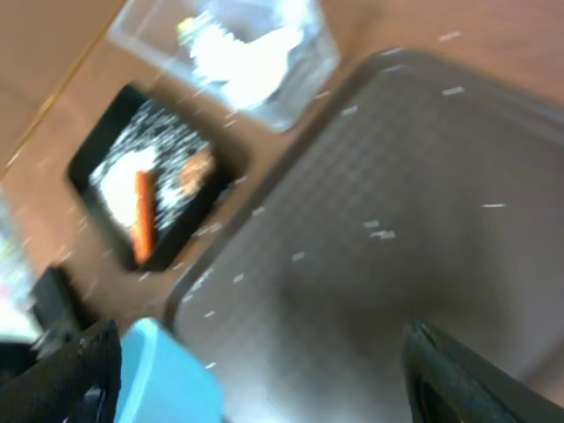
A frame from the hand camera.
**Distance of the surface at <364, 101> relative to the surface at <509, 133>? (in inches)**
Roughly 6 inches

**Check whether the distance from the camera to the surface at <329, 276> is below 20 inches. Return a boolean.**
True

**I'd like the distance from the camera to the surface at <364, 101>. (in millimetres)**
Roughly 408 millimetres

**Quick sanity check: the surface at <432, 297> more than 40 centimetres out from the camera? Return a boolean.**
False

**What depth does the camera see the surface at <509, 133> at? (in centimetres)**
Roughly 33 centimetres

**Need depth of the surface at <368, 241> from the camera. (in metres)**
Roughly 0.36 metres

